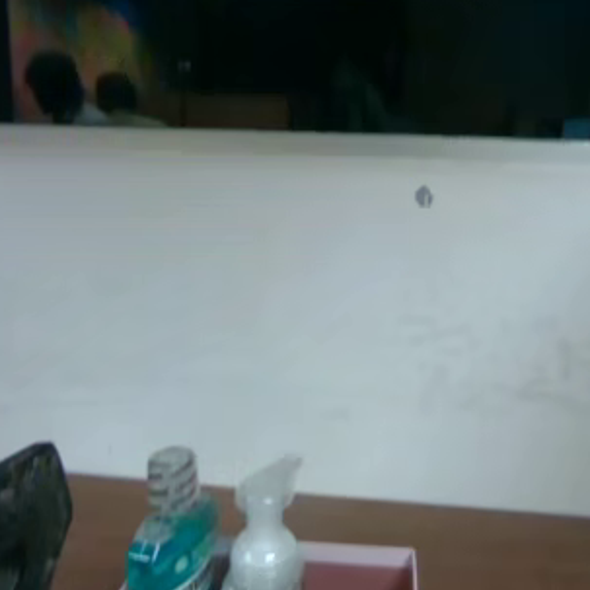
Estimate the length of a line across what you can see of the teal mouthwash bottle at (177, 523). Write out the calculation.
Real size ≈ 4.5 cm
Endpoints: (145, 521), (215, 527)
Size in pixels = √((215 − 145)² + (527 − 521)²) = 70 px
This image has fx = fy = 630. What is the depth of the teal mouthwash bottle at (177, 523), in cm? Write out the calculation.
Distance = focal length × real size / size in pixels = 630 × 4.5 / 70 = 40.5 cm
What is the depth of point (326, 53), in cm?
62.6
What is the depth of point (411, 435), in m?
0.676
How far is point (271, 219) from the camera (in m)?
0.652
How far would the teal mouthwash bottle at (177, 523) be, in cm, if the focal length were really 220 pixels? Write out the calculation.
Distance = focal length × real size / size in pixels = 220 × 4.5 / 70 = 14.1 cm
